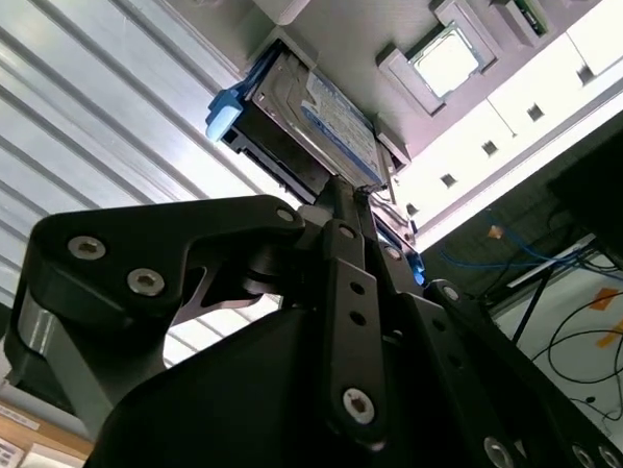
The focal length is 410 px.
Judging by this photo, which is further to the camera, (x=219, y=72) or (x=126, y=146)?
(x=126, y=146)

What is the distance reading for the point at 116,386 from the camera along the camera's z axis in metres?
0.068

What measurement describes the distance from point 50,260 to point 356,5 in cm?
26.0

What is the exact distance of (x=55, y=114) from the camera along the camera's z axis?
1.054ft

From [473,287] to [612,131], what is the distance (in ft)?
2.064

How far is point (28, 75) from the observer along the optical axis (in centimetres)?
30.6

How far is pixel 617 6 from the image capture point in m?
0.267

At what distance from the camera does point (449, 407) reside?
7.1cm

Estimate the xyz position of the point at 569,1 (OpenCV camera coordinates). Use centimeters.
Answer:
(16.4, -14.8, 25.8)

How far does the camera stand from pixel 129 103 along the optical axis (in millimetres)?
315

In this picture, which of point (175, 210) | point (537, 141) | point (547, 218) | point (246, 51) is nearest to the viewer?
point (175, 210)

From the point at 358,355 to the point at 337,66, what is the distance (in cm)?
25.4

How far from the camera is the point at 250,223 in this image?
0.336 feet

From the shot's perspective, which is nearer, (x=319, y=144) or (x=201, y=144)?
(x=319, y=144)

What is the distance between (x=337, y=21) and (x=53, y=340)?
26.2cm

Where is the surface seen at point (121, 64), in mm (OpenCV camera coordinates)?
(-139, -125, 299)

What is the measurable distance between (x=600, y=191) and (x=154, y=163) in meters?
1.211

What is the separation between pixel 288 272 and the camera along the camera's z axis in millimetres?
112

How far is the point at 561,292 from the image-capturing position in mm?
1275

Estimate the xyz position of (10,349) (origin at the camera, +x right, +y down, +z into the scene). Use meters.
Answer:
(-0.061, 0.024, 0.084)

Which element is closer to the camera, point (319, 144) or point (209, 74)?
point (319, 144)

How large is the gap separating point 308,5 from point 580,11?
17.6 cm

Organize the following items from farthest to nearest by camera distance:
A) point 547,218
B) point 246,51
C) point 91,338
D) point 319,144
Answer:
point 547,218, point 246,51, point 319,144, point 91,338
